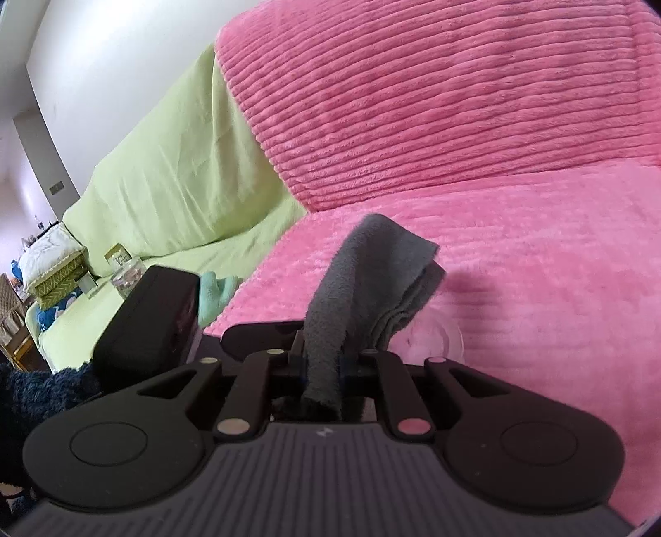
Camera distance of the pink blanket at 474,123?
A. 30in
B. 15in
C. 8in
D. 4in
B
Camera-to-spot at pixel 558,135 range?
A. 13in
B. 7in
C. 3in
A
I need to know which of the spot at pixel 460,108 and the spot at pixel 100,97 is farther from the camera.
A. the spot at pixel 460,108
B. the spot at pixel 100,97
B
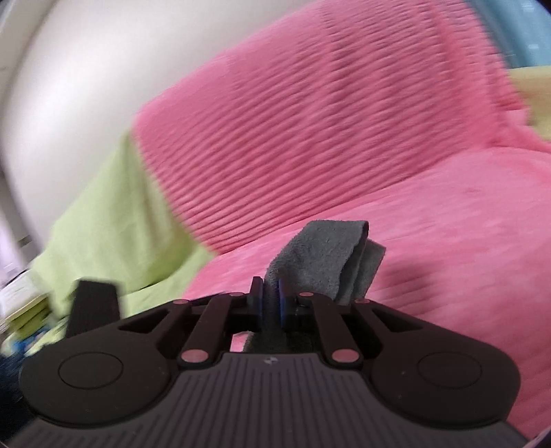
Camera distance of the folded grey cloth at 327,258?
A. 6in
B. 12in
A
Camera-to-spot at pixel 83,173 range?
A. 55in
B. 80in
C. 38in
C
